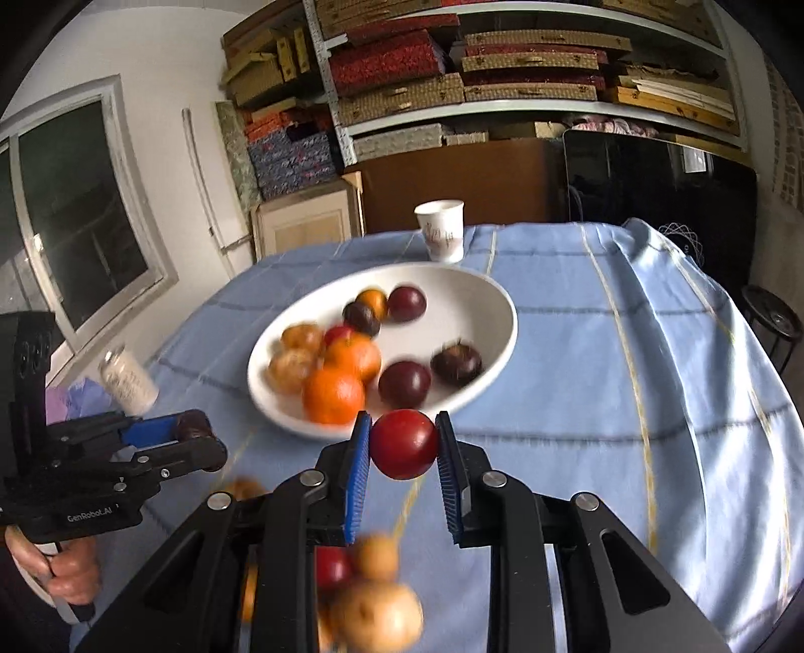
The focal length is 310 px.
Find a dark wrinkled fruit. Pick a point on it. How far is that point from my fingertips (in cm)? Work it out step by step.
Where the fingertips would meet: pixel (406, 428), depth ≈ 12.9 cm
Dark wrinkled fruit: pixel (459, 363), depth ≈ 22.7 cm
Forward = object depth - fingertip depth = 22.7 - 12.9 = 9.8 cm
Right of the fingertips ≈ 3.9 cm
Down from the fingertips ≈ -2.1 cm
Straight-line distance = √(forward² + right² + down²) = √(9.8² + 3.9² + (-2.1)²) = 10.8 cm
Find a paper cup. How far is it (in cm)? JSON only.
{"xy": [439, 218], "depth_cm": 40.9}
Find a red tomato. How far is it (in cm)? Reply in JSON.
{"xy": [403, 440], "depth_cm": 10.8}
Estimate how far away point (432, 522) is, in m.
0.163
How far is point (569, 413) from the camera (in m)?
0.202
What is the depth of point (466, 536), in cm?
6.7
